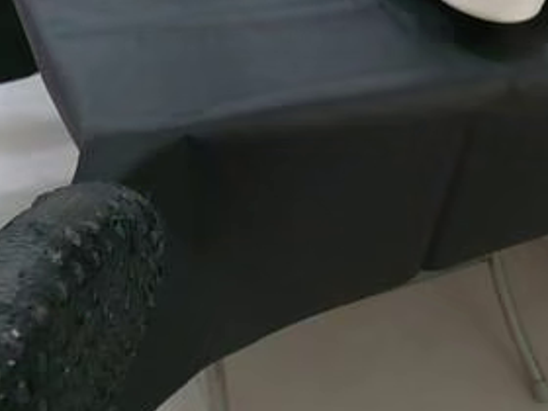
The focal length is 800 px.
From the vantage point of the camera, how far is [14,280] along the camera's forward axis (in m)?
0.075

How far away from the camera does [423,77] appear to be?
0.964 feet

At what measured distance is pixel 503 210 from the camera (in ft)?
1.123

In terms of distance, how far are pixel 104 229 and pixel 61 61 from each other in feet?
0.675

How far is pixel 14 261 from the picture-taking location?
0.077m

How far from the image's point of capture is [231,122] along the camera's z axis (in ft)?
0.862

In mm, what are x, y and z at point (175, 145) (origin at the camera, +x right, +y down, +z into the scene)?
(-31, -19, 255)

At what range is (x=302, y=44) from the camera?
30.3 cm

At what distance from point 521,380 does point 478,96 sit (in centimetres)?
85.9

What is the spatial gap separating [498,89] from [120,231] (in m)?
0.237

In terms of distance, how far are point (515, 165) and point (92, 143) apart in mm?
173

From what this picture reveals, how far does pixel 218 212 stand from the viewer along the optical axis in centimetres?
27.7

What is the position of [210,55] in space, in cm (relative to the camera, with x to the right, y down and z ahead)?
(-2.3, -5.4, 28.9)

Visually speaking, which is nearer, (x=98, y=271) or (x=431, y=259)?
(x=98, y=271)

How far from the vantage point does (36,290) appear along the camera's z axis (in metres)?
0.074

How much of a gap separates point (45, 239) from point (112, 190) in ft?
0.057

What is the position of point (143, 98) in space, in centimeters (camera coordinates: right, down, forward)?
(-4.2, -3.5, 26.5)

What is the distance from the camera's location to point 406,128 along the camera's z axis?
29.0 cm

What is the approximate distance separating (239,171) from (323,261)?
6.4 cm
